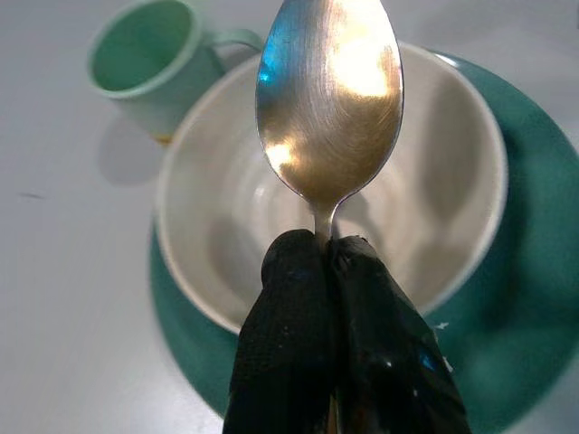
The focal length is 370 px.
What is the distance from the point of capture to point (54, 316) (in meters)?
0.267

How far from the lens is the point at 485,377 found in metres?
0.165

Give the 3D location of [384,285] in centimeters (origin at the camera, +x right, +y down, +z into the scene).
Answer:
(1.8, 1.2, 7.0)

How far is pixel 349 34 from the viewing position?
103 millimetres

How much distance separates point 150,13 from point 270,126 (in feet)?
0.601

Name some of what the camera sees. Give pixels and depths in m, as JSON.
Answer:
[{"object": "spoon", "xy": [330, 99], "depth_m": 0.107}]

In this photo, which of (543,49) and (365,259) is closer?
(365,259)

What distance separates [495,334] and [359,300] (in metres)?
0.140

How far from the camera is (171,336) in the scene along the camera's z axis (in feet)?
0.694

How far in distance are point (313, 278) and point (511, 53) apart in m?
0.250

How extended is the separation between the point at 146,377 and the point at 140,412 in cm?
2.0

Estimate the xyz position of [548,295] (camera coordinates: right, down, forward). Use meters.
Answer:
(0.119, 0.035, 0.170)

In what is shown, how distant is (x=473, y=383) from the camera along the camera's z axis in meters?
0.166

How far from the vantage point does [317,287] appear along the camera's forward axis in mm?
70

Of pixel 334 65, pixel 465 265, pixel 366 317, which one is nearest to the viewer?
pixel 366 317

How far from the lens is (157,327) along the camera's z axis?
0.235 meters

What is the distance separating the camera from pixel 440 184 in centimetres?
18.0

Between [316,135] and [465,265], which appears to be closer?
[316,135]
